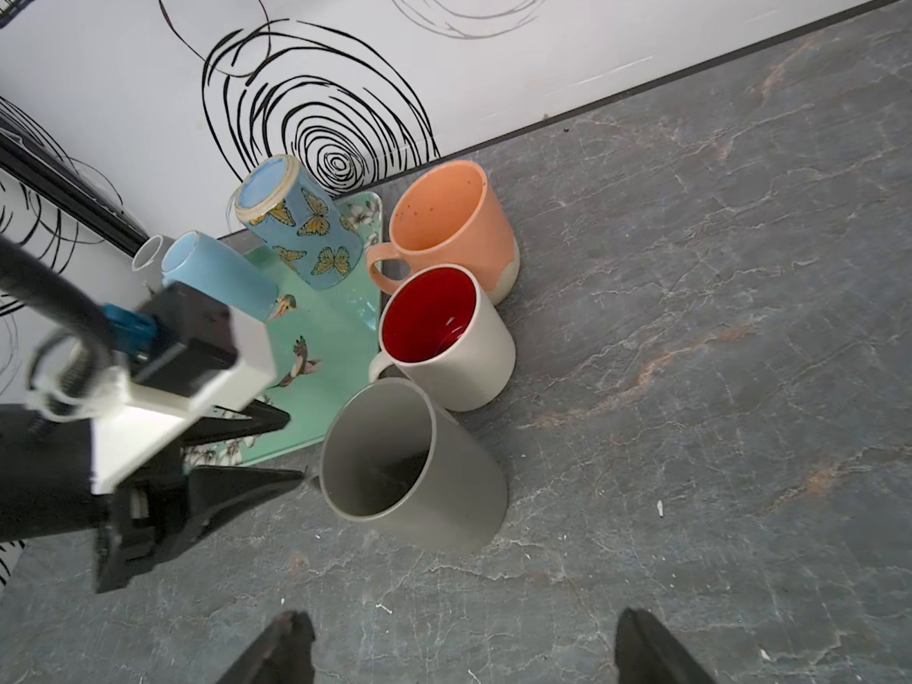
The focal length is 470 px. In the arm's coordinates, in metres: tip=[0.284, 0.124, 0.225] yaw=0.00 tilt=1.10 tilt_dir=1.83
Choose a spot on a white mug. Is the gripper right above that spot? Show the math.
White mug: at (444, 300)
Spot straight below the gripper: (635, 667)
Offset right in the image ≈ -0.094 m
Offset up in the image ≈ 0.240 m
Image right, in the arm's axes = (cos(yaw), sin(yaw)) = (cos(0.00), sin(0.00)) = (1.000, 0.000)
Image up, in the arm's axes = (-sin(yaw), cos(yaw)) = (0.000, 1.000)
Move = offset right · image right + offset up · image up = -0.094 · (1.000, 0.000) + 0.240 · (0.000, 1.000) = (-0.094, 0.240) m
Goal = tip + move = (0.284, 0.124) + (-0.094, 0.240) = (0.190, 0.364) m
Length of the move = √((-0.094)² + 0.240²) = 0.258 m
Lined up (within 0.02 m)? 0.258 ≥ 0.02, so no
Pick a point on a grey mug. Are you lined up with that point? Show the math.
Grey mug: at (439, 467)
Spot straight below the gripper: (635, 667)
Offset right in the image ≈ -0.069 m
Offset up in the image ≈ 0.086 m
Image right, in the arm's axes = (cos(yaw), sin(yaw)) = (cos(0.00), sin(0.00)) = (1.000, 0.000)
Image up, in the arm's axes = (-sin(yaw), cos(yaw)) = (0.000, 1.000)
Move = offset right · image right + offset up · image up = -0.069 · (1.000, 0.000) + 0.086 · (0.000, 1.000) = (-0.069, 0.086) m
Goal = tip + move = (0.284, 0.124) + (-0.069, 0.086) = (0.215, 0.210) m
Length of the move = √((-0.069)² + 0.086²) = 0.110 m
Lined up (within 0.02 m)? 0.110 ≥ 0.02, so no
